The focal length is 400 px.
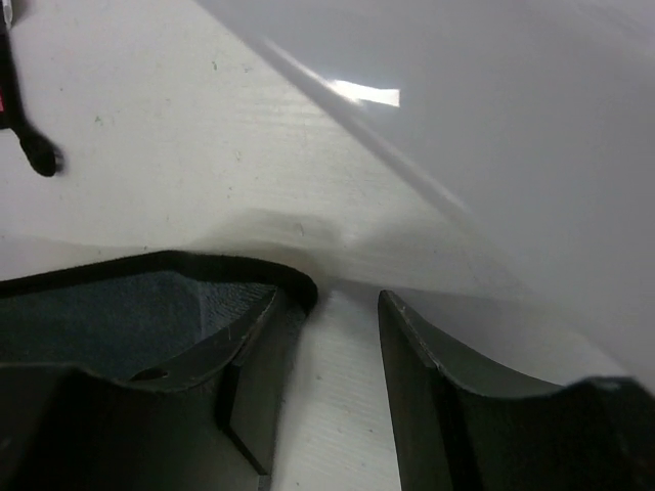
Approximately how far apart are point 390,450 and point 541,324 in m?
0.09

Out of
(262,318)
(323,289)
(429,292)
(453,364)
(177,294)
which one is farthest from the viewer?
(177,294)

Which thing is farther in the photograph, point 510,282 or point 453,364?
point 510,282

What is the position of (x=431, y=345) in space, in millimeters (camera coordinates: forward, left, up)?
(94, -22, -22)

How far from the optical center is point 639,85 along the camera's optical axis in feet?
0.33

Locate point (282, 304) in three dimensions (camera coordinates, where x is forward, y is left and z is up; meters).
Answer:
(0.140, 0.018, -0.018)

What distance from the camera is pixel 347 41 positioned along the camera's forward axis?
13.3 cm

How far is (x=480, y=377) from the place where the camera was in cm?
7.4

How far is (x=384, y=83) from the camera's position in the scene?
5.16 inches

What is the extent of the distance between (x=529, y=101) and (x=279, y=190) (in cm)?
9.3

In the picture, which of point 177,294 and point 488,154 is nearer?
point 488,154

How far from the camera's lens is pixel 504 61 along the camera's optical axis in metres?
0.11

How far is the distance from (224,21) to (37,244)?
8.50 inches

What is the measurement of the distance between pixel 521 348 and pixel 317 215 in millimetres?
86

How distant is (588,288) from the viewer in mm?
117

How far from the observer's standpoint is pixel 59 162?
0.23m

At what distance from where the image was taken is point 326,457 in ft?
0.62

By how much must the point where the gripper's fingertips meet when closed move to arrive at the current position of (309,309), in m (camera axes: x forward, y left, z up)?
(0.020, 0.010, -0.006)

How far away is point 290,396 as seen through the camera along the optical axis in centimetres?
18.9

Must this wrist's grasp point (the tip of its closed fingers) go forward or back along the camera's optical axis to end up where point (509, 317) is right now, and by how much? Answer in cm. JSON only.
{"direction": "back", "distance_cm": 1.9}

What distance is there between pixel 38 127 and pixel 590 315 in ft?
0.96

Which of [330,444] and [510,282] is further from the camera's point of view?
[330,444]

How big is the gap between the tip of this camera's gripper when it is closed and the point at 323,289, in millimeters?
15

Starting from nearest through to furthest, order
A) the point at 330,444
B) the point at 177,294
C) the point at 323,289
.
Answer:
1. the point at 323,289
2. the point at 330,444
3. the point at 177,294

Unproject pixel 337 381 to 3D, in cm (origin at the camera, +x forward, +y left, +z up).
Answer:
(17.3, -0.1, -5.5)

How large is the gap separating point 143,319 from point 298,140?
5.71 inches

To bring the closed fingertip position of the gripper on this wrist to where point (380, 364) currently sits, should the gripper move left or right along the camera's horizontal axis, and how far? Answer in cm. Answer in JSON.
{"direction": "right", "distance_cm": 1.9}
